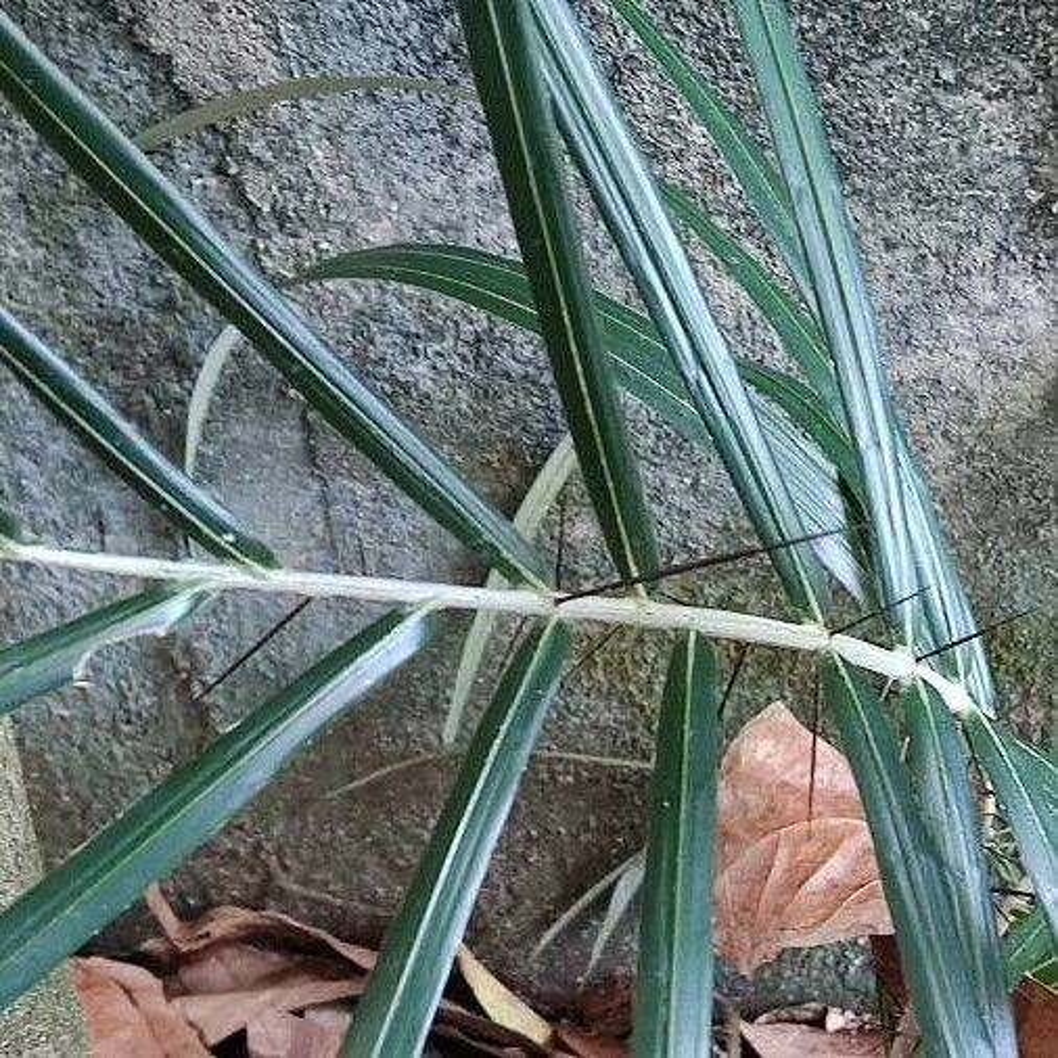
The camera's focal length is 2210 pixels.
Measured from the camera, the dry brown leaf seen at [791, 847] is 80.4 cm away.
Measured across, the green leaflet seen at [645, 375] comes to 1.9 cm.
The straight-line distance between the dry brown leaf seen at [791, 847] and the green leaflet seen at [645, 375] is 20.2 cm.
